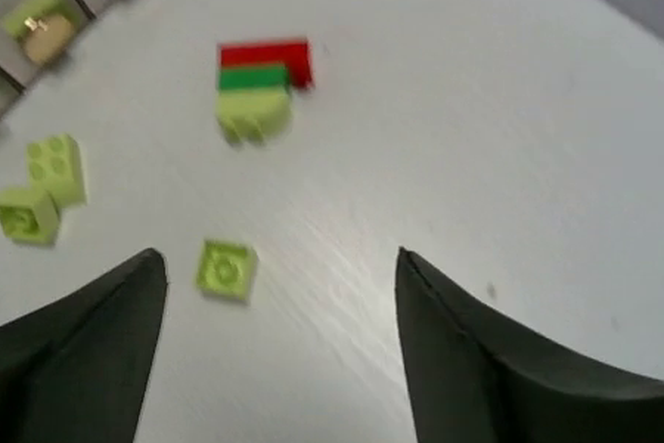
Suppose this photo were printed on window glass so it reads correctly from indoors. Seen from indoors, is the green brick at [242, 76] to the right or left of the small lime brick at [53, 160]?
Right
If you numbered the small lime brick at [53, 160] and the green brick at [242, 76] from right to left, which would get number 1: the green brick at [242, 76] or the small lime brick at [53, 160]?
The green brick
